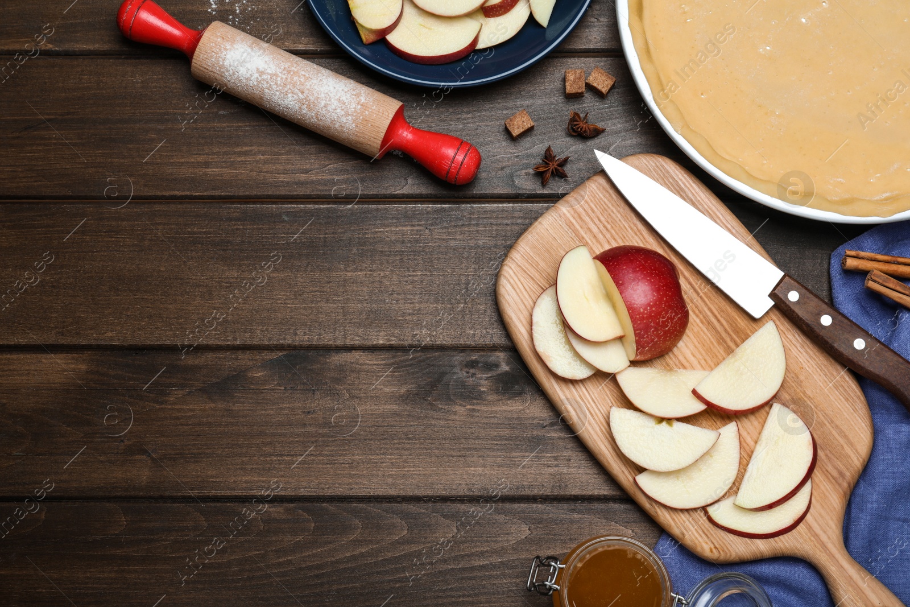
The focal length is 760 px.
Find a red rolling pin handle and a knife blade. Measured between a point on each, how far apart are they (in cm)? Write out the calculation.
Red rolling pin handle: at (432, 150), depth: about 49.3 cm
Knife blade: at (698, 239), depth: about 49.4 cm
Offset in the image plane: about 18.2 cm
Depth offset = 49.4 - 49.3 = 0.1 cm
Distance = sqrt(offset in the image plane^2 + depth offset^2) = sqrt(18.2^2 + 0.1^2) = 18.2 cm
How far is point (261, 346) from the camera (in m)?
0.516
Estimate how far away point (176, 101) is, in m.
0.526
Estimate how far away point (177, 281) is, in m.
0.519
